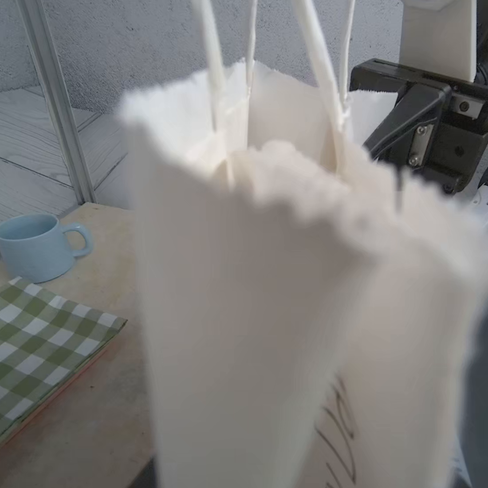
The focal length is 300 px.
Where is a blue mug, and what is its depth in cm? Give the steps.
Position in the image: (38, 255)
Edge pixels: (34, 214), (57, 276)
Apparent size = √((57 − 34)² + (276 − 214)²) = 66 px
Real size ≈ 11.4 cm
Depth = focal length × real size / apparent size = 300 × 11.4 / 66 = 51.8 cm
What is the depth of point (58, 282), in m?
0.520
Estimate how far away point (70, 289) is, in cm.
51.0
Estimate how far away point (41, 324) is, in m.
0.443
